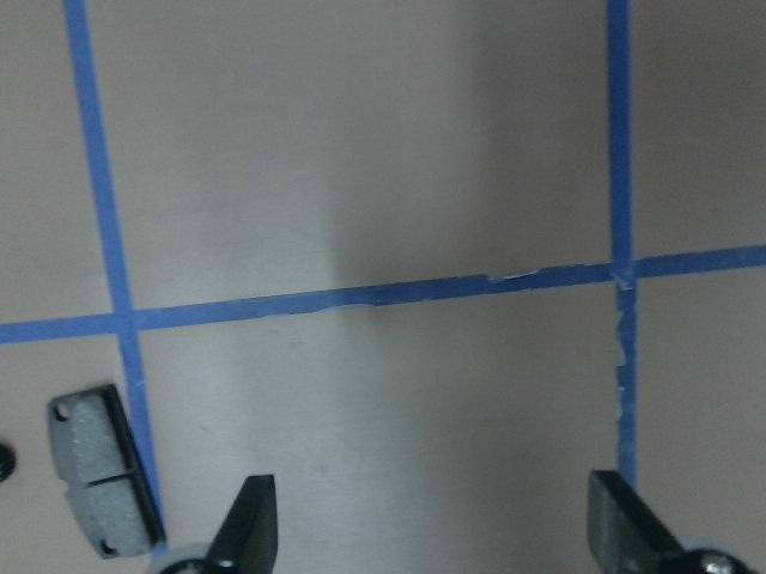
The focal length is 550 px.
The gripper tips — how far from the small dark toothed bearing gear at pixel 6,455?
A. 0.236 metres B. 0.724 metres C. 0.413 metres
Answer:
A. 0.236 metres
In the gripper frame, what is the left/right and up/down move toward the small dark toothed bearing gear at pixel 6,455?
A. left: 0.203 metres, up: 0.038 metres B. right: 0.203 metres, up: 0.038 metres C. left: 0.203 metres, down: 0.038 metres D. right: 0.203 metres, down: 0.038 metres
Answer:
C. left: 0.203 metres, down: 0.038 metres
